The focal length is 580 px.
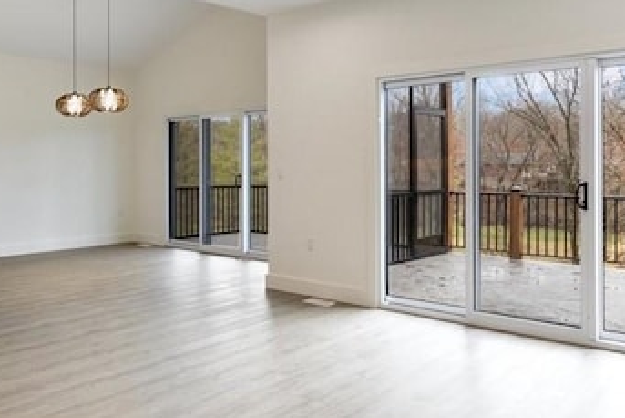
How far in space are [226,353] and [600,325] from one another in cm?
264

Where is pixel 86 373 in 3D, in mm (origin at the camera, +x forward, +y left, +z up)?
(3669, 1400, -1013)

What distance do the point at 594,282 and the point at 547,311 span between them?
1.87ft

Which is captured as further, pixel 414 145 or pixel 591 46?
pixel 414 145

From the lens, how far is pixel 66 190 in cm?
896

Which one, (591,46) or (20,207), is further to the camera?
(20,207)

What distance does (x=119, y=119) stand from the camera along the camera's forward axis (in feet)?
31.2

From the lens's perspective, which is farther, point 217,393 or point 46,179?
point 46,179

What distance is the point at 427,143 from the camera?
5420mm

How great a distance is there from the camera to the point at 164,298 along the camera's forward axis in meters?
5.68

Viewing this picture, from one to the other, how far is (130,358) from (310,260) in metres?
2.28

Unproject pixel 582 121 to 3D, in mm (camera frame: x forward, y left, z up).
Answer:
(4113, -1946, 633)

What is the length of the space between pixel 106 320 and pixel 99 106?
298cm

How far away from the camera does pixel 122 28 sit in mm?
8223

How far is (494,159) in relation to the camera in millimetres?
4668

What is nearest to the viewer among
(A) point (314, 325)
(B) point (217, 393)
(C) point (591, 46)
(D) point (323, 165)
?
(B) point (217, 393)

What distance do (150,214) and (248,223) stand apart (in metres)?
2.23

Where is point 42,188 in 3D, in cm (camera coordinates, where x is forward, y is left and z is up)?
(870, 402, 31)

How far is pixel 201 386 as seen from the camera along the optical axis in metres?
3.44

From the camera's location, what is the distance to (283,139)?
5980 millimetres

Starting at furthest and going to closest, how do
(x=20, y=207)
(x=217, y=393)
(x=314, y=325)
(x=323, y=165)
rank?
(x=20, y=207), (x=323, y=165), (x=314, y=325), (x=217, y=393)

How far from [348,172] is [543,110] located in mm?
1824

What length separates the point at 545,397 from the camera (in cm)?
324
